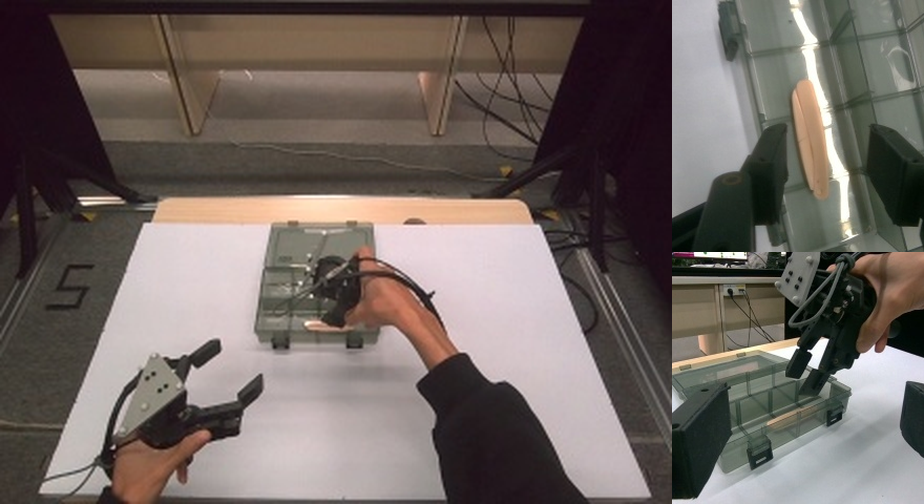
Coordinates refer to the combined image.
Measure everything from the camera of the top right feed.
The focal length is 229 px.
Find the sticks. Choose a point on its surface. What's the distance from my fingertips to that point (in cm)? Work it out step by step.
Where the fingertips would meet: at (825, 139), depth ≈ 11.2 cm
Sticks: at (811, 138), depth ≈ 15.1 cm
Ahead = object depth − fingertip depth = 15.1 − 11.2 = 3.9 cm
Right of the fingertips ≈ -0.6 cm
Down from the fingertips ≈ 0.1 cm
Straight-line distance = √(ahead² + right² + down²) = √(3.9² + (-0.6)² + 0.1²) = 3.9 cm
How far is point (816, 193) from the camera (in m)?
0.151
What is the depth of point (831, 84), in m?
0.166
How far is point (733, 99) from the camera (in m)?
0.156
